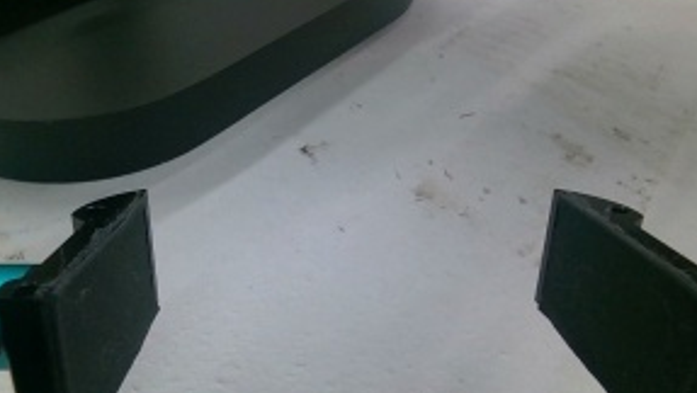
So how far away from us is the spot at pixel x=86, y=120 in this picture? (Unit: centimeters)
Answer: 18
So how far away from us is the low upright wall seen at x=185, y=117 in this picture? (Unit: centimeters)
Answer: 20
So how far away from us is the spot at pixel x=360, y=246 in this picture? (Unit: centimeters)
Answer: 19
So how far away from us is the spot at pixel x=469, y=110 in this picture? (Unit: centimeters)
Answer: 26
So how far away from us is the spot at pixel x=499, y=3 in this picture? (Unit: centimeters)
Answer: 35
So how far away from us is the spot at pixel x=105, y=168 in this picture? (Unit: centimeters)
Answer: 19
